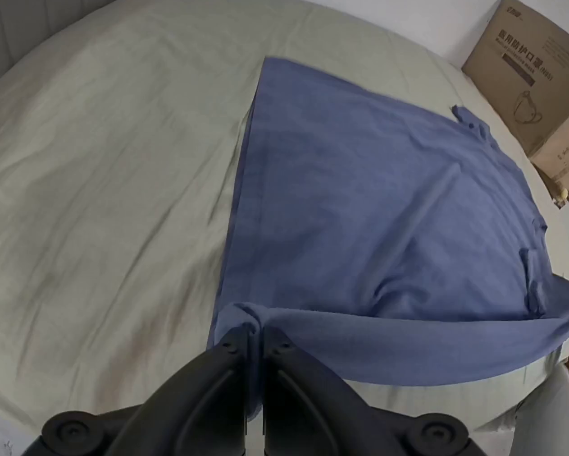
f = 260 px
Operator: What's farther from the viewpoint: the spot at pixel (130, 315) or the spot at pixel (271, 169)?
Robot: The spot at pixel (271, 169) lies farther out.
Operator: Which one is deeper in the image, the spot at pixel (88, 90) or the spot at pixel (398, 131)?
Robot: It's the spot at pixel (398, 131).
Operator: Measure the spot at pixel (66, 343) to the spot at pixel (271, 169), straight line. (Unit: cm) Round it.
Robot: I'd say 23 cm.
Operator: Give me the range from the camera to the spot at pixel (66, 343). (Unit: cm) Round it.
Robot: It's roughly 13 cm from the lens.
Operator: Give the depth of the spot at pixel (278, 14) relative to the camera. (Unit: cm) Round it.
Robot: 52 cm from the camera.
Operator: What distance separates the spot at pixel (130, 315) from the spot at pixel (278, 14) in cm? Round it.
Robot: Close to 73 cm.
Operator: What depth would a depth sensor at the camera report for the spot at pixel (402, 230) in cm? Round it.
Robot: Its depth is about 25 cm.
